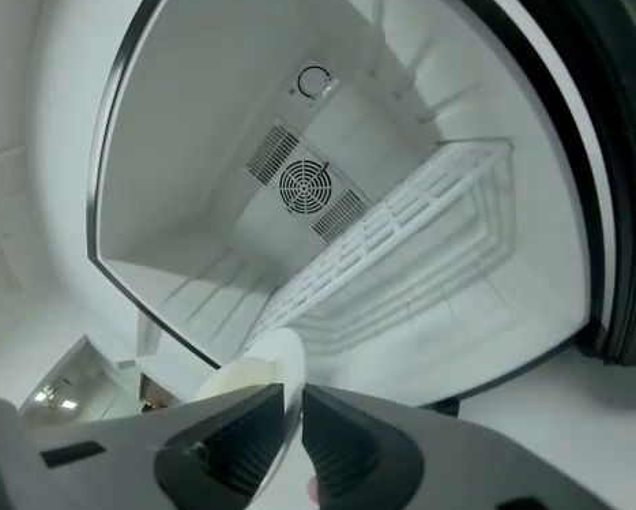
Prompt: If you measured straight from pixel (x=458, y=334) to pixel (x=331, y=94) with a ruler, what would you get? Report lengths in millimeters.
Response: 351 mm

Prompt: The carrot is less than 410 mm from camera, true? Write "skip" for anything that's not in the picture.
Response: skip

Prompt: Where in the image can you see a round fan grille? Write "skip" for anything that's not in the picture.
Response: (x=303, y=187)

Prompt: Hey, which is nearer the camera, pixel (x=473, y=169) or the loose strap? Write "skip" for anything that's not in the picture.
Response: skip

